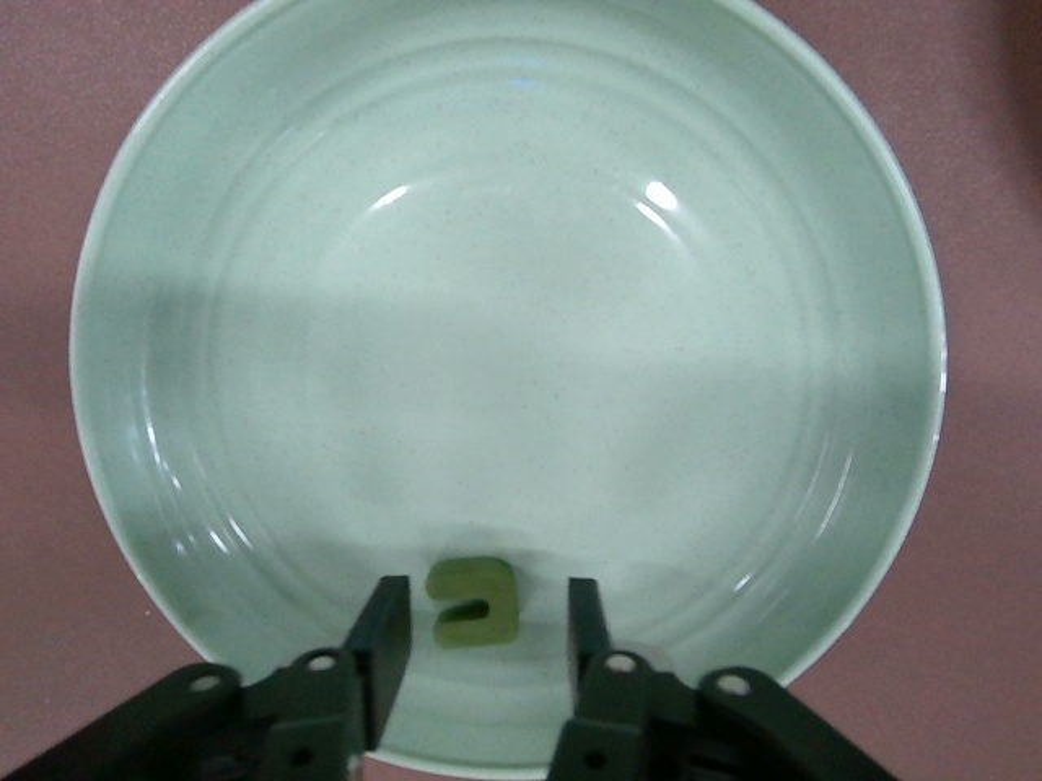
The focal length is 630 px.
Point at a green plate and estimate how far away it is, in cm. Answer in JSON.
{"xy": [505, 212], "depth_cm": 15.3}
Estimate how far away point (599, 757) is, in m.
0.085
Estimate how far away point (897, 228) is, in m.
0.132
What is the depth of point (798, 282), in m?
0.154
